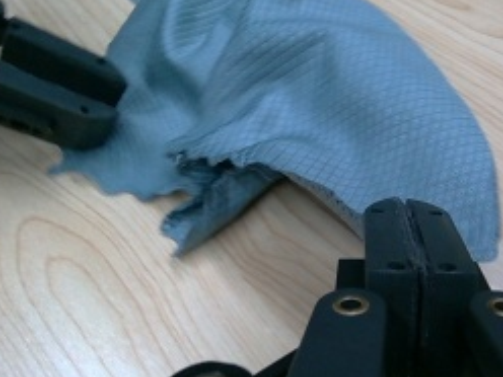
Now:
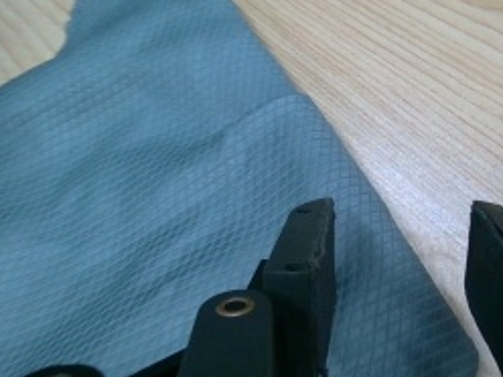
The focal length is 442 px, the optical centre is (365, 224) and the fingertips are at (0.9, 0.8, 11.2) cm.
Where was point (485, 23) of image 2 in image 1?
[452, 16]
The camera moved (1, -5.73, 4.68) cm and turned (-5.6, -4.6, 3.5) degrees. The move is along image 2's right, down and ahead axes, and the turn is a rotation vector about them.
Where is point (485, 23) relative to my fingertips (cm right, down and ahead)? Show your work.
In image 1: (452, 16)
Lens distortion: small
With the camera's turn undone = (452, 16) rotated by (5.6, 4.6, -3.5) degrees = (480, -51)
Parallax in y = -51 - 23 = -74 px
Pixels from centre = -51 - 224 = -275 px
Depth = (focal length * move down - pixels from centre * move ahead) / parallax = (442 * (-5.73) - (-275) * 4.68) / (-74) = (-2532.66 - (-1287)) / (-74) = -1245.66 / (-74) = 16.8 cm
Right of the camera = (x - centre x) * depth / focal length = (485 - 365) * 16.8 / 442 = 4.6 cm
Down from the camera = (y - centre y) * depth / focal length = (23 - 224) * 16.8 / 442 = -7.6 cm
Offset = (right, down, depth) - fingertips = (4.6, -7.6, 16.8) - (0.9, 0.8, 11.2) = (3.7, -8.4, 5.6) cm
Would closing now pinch that exact spot? no
